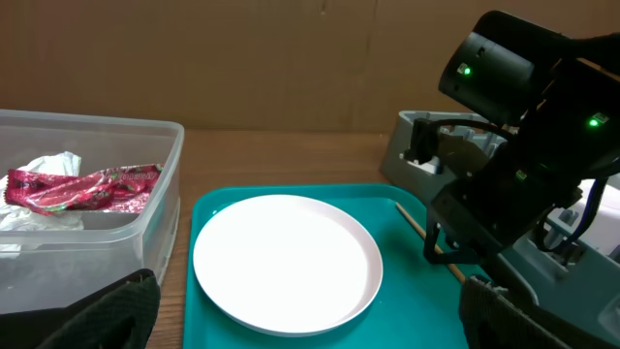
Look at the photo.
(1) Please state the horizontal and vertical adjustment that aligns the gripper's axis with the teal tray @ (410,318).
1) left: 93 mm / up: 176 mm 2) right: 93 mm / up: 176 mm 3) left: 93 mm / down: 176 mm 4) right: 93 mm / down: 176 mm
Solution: 4
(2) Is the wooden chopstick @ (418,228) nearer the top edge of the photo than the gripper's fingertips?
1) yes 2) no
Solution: 1
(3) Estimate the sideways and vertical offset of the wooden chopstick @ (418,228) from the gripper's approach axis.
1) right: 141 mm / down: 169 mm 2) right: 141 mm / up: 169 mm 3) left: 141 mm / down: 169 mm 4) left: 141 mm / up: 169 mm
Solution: 1
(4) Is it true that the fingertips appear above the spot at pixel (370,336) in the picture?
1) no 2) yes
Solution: 2
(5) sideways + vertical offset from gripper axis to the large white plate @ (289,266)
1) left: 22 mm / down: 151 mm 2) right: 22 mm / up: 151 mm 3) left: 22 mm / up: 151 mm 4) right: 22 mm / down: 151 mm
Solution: 1
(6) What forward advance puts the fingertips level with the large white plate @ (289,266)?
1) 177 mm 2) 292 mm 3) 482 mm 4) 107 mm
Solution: 1
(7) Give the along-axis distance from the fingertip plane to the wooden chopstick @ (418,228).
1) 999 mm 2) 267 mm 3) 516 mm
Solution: 2
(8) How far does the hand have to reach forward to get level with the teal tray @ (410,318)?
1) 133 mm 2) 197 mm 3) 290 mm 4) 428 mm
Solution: 1
